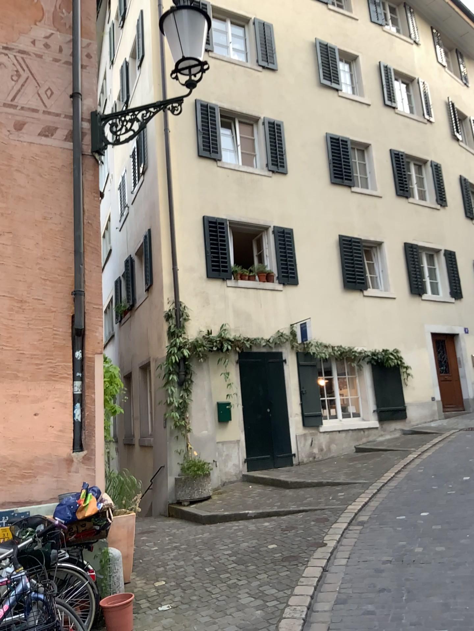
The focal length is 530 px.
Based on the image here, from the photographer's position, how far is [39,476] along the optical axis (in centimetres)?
417

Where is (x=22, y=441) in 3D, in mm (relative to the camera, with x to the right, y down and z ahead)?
(-1688, 999, 4148)

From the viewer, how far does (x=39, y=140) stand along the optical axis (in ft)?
15.7

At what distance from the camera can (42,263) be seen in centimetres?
449

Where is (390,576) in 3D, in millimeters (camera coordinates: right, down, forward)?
(1236, 2141, 4309)

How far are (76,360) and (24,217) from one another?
4.25ft

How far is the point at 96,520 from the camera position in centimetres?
394

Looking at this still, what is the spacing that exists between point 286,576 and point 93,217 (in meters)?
3.58

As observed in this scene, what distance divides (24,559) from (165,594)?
160cm

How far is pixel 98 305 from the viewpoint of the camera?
464cm

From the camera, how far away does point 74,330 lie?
4.55m

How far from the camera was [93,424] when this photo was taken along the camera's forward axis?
4.42 m

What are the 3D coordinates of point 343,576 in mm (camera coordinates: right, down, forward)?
(875, 2191, 4410)

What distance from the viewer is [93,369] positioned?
4.48 meters

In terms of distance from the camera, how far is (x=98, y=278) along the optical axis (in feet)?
15.4
